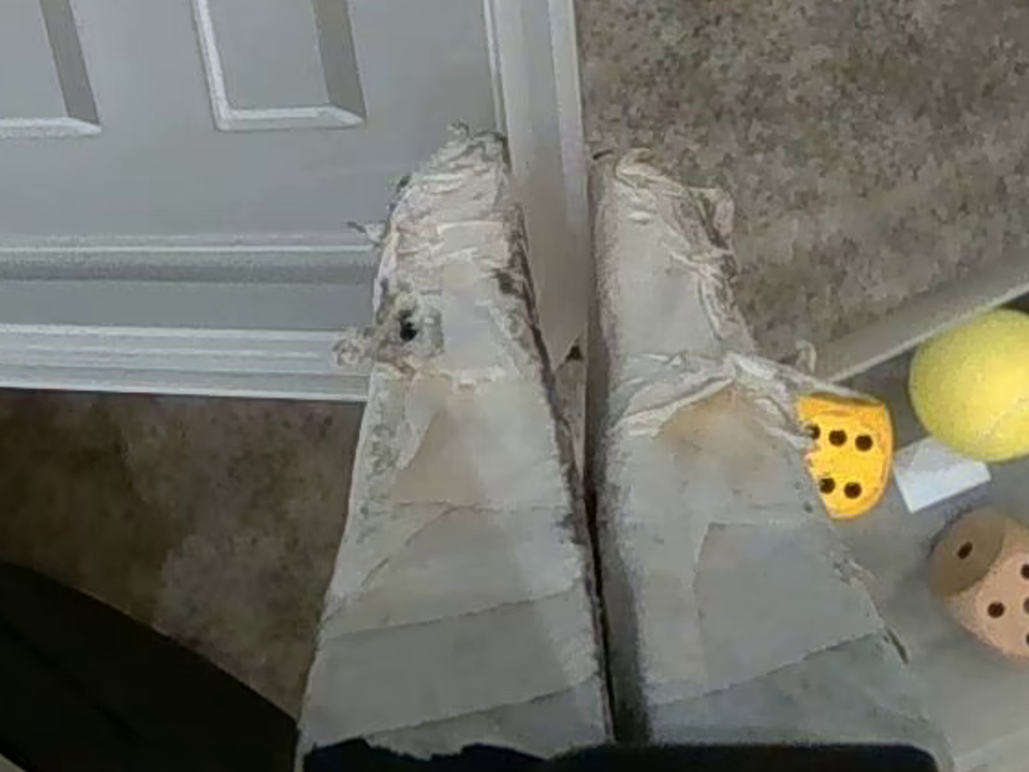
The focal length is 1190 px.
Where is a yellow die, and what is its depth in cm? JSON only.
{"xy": [848, 420], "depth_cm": 50.8}
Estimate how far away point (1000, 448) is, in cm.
50.7
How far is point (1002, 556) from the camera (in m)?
0.52
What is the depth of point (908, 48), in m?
0.55
